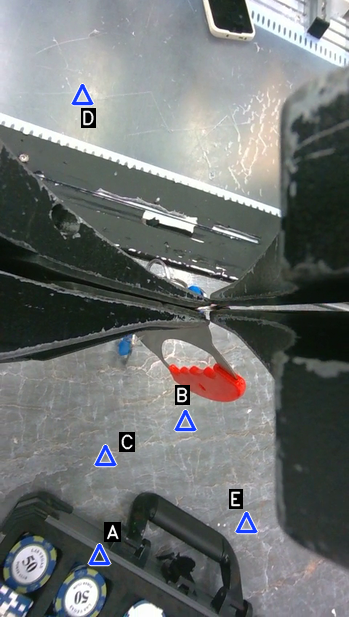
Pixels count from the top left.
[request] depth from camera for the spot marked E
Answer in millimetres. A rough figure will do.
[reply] Roughly 368 mm
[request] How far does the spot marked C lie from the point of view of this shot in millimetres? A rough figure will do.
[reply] Roughly 339 mm
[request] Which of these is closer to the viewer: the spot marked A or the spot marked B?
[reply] The spot marked A
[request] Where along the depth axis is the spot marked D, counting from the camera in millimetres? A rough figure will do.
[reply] Roughly 415 mm
